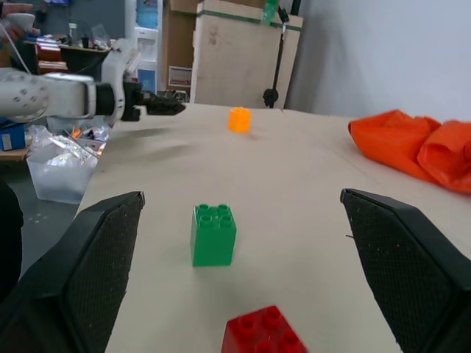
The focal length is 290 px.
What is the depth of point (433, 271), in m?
0.061
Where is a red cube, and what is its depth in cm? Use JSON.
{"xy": [262, 331], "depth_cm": 14.6}
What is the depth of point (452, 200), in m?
0.415
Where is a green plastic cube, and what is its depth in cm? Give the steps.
Location: (213, 224)
Edge pixels: (213, 207), (213, 265)
Size in pixels = 265 − 207 = 58 px
True size ≈ 4.8 cm
Depth = focal length × true size ÷ size in pixels = 290 × 4.8 ÷ 58 = 24.0 cm
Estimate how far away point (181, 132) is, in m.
0.524
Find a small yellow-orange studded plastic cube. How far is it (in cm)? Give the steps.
Location: (239, 115)
Edge pixels: (239, 107), (239, 132)
Size in pixels = 132 − 107 = 25 px
True size ≈ 4.8 cm
Depth = focal length × true size ÷ size in pixels = 290 × 4.8 ÷ 25 = 55.7 cm
